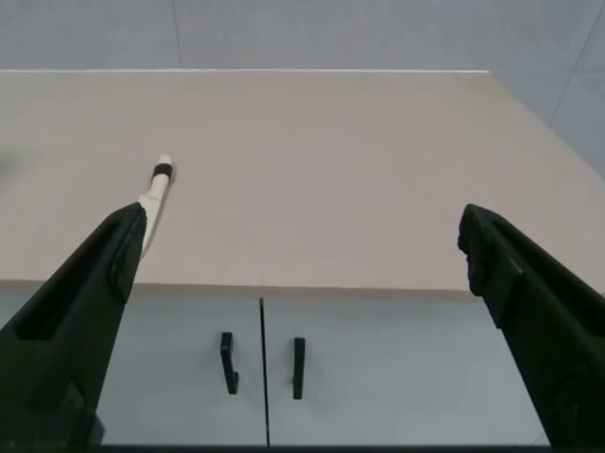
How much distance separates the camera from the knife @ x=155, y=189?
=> 19.2 in.
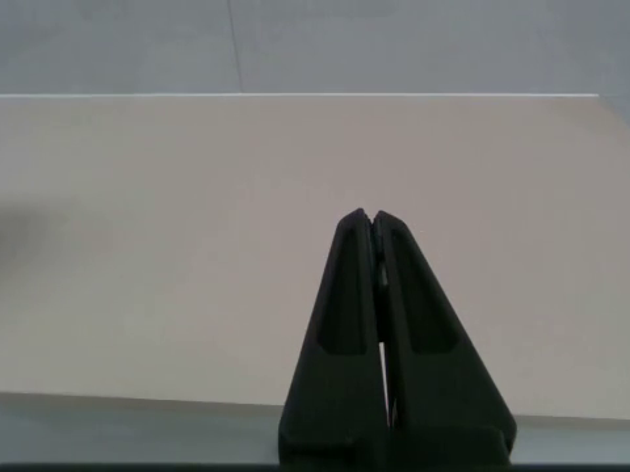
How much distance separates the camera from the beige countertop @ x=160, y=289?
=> 16.5 in.
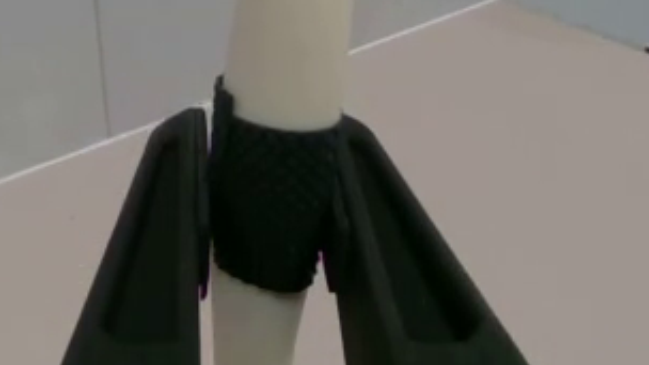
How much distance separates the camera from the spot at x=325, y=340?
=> 19.7 in.
